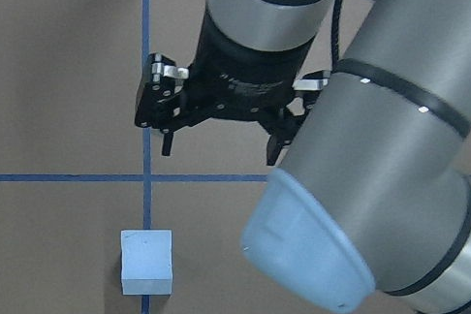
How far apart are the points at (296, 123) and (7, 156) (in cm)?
47.7
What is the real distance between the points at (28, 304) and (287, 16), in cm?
53.7
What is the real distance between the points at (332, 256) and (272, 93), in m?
0.175
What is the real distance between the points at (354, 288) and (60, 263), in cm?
56.4
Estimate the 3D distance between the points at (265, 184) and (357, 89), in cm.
57.6
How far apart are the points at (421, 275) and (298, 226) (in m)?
0.072
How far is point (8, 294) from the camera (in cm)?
84.3
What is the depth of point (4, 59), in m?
0.966
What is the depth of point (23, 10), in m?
0.991
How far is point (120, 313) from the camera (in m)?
0.830
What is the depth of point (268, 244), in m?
0.338
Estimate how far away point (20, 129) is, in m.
0.926
